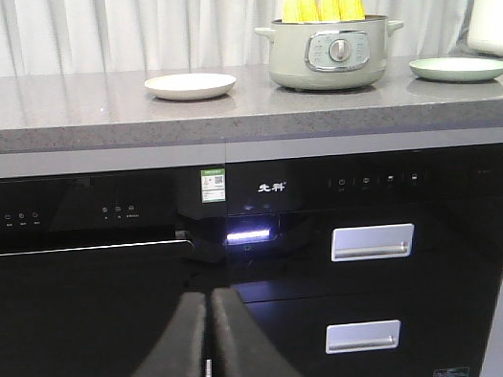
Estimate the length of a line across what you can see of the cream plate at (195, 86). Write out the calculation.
Actual span: about 17.5 cm
Edge pixels: (148, 89), (234, 84)
Apparent span = sqrt((234 - 148)^2 + (89 - 84)^2) = 86 px
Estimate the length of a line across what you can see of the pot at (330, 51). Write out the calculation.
Actual span: about 12.4 cm
Edge pixels: (329, 22), (332, 89)
Apparent span = sqrt((332 - 329)^2 + (89 - 22)^2) = 67 px
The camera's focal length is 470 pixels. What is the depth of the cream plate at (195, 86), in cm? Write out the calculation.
Depth = focal length * actual span / apparent span = 470 * 17.5 / 86 = 95.6 cm
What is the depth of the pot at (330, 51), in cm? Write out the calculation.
Depth = focal length * actual span / apparent span = 470 * 12.4 / 67 = 87.0 cm
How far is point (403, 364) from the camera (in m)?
1.11
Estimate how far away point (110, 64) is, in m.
1.39
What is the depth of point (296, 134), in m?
0.85
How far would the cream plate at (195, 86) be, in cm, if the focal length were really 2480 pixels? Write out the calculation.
Depth = focal length * actual span / apparent span = 2480 * 17.5 / 86 = 504.7 cm
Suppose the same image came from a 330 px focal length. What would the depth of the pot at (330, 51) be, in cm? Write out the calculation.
Depth = focal length * actual span / apparent span = 330 * 12.4 / 67 = 61.1 cm
